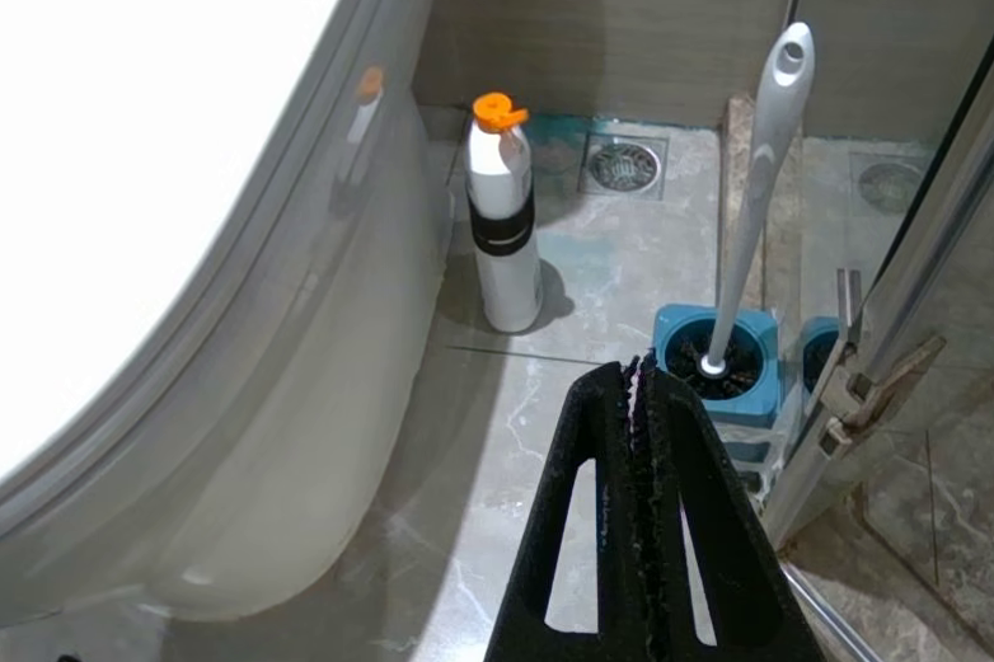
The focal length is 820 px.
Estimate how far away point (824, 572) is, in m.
0.66
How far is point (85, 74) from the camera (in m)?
0.43
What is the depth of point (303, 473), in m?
0.64
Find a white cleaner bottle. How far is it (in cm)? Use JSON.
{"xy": [496, 146], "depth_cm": 63.5}
